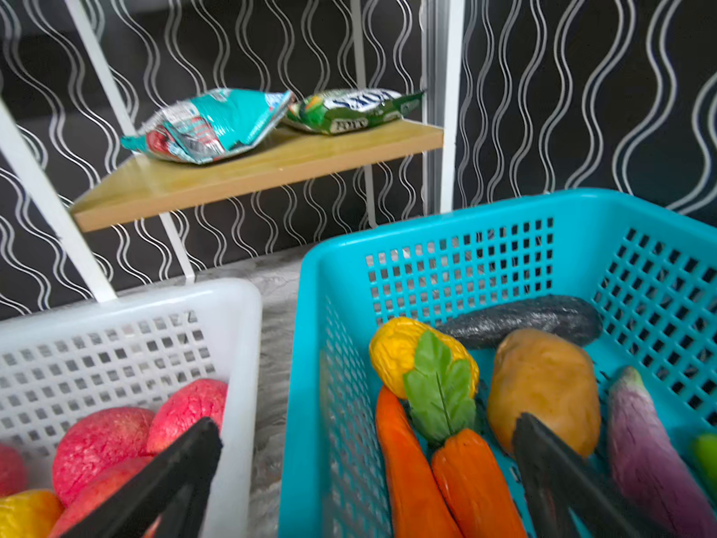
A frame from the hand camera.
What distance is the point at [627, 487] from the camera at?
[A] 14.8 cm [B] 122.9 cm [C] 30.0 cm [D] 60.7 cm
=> [A] 14.8 cm
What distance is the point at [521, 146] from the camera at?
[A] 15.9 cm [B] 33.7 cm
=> [B] 33.7 cm
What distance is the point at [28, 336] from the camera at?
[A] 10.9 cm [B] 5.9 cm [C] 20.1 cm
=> [C] 20.1 cm
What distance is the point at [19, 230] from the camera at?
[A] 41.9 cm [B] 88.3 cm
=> [A] 41.9 cm
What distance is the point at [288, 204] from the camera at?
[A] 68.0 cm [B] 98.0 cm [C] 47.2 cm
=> [C] 47.2 cm
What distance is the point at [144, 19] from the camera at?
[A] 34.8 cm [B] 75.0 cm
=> [A] 34.8 cm
